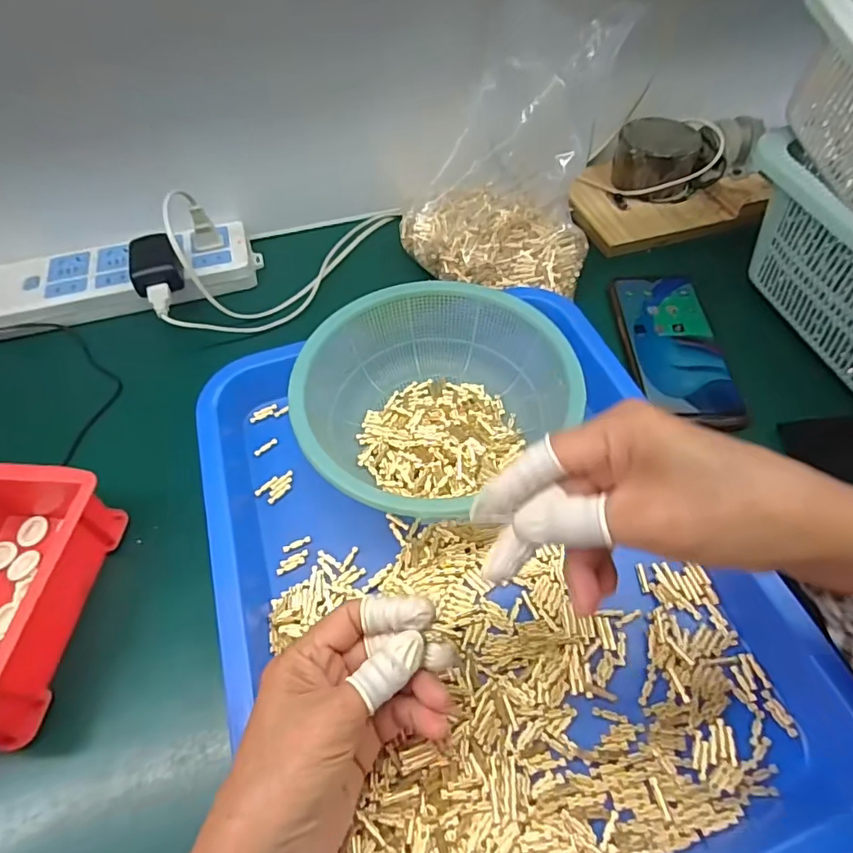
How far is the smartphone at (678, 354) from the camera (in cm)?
43.2
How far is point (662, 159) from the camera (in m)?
0.52
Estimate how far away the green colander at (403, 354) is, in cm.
37.5
